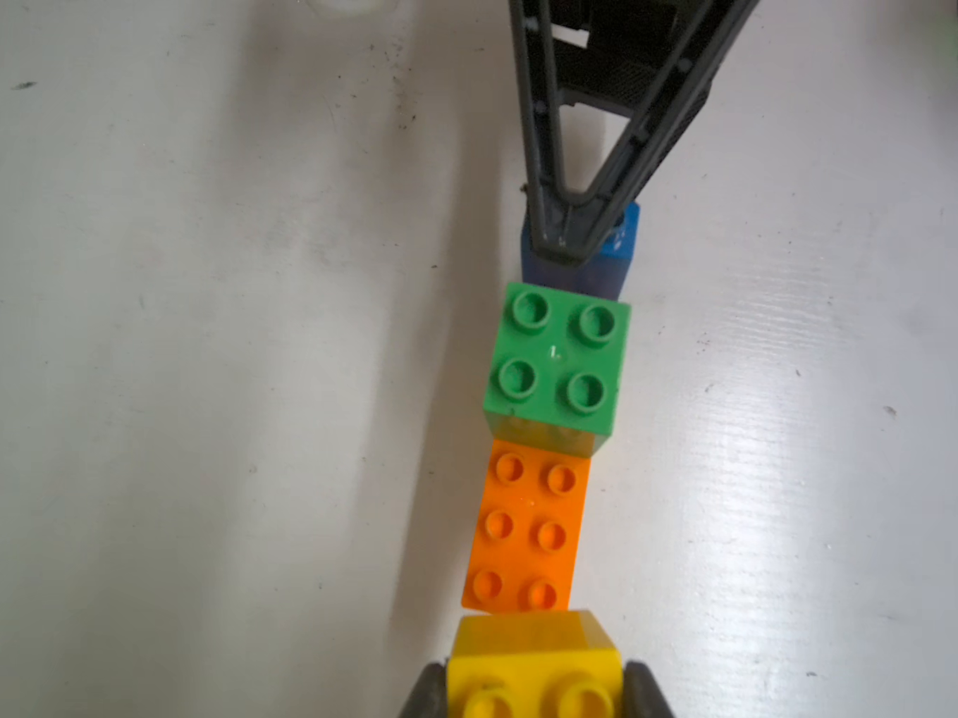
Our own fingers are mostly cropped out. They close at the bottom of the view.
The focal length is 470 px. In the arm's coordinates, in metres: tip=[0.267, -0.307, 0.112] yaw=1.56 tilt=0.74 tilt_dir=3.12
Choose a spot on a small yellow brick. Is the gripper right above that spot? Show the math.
Small yellow brick: pixel (536, 667)
Where the gripper would land: (537, 688)
Error right in the image: about 0.000 m
Error up in the image: about 0.006 m
Image right, in the arm's axes = (cos(yaw), sin(yaw)) = (cos(1.56), sin(1.56)) = (0.011, 1.000)
Image up, in the arm's axes = (-sin(yaw), cos(yaw)) = (-1.000, 0.011)
Move = error right * image right + error up * image up = 0.000 * (0.011, 1.000) + 0.006 * (-1.000, 0.011) = (-0.006, 0.000) m
Target = tip + move = (0.267, -0.307) + (-0.006, 0.000) = (0.261, -0.307) m
Length of the move = sqrt((-0.006)^2 + 0.000^2) = 0.006 m
Lined up (within 0.02 m)? 0.006 < 0.02, so yes
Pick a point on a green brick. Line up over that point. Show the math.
Green brick: pixel (550, 403)
Where the gripper would land: (537, 688)
Error right in the image: about 0.003 m
Error up in the image: about 0.057 m
Image right, in the arm's axes = (cos(yaw), sin(yaw)) = (cos(1.56), sin(1.56)) = (0.011, 1.000)
Image up, in the arm's axes = (-sin(yaw), cos(yaw)) = (-1.000, 0.011)
Move = error right * image right + error up * image up = 0.003 * (0.011, 1.000) + 0.057 * (-1.000, 0.011) = (-0.057, 0.004) m
Target = tip + move = (0.267, -0.307) + (-0.057, 0.004) = (0.210, -0.303) m
Length of the move = sqrt((-0.057)^2 + 0.004^2) = 0.057 m
Lined up to begin with (within 0.02 m)? 0.057 >= 0.02, so no
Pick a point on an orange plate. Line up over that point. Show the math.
Orange plate: pixel (526, 535)
Where the gripper would land: (537, 688)
Error right in the image: about -0.002 m
Error up in the image: about 0.030 m
Image right, in the arm's axes = (cos(yaw), sin(yaw)) = (cos(1.56), sin(1.56)) = (0.011, 1.000)
Image up, in the arm's axes = (-sin(yaw), cos(yaw)) = (-1.000, 0.011)
Move = error right * image right + error up * image up = -0.002 * (0.011, 1.000) + 0.030 * (-1.000, 0.011) = (-0.030, -0.002) m
Target = tip + move = (0.267, -0.307) + (-0.030, -0.002) = (0.237, -0.309) m
Length of the move = sqrt((-0.030)^2 + (-0.002)^2) = 0.030 m
Lined up to begin with (within 0.02 m)? 0.030 >= 0.02, so no
